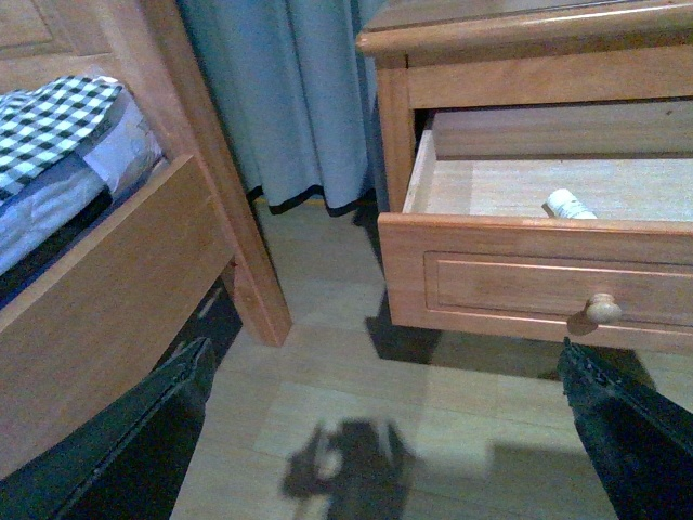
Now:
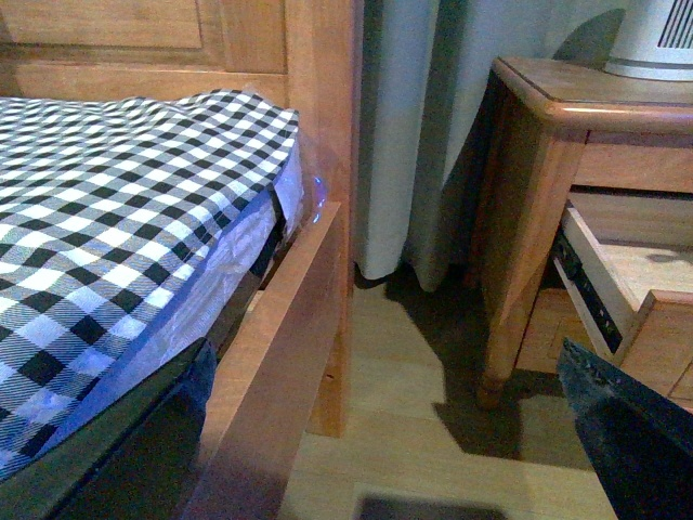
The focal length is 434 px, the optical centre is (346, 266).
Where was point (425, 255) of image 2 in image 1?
hidden
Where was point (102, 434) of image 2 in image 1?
on the gripper
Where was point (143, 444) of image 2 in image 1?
on the gripper
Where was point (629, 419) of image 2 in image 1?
on the gripper
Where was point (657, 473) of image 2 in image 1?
on the gripper
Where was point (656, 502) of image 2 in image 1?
on the gripper
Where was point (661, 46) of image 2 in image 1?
out of view
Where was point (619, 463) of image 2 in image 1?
on the gripper
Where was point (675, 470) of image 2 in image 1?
on the gripper
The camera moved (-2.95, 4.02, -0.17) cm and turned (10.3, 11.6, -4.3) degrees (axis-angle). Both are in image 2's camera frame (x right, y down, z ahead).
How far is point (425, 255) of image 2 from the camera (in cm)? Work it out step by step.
In image 1: hidden, so can't triangulate
Estimated depth ≈ 94.5 cm
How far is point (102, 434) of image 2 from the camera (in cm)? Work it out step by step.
In image 1: it moves with the camera, so can't triangulate
Estimated depth ≈ 6.9 cm
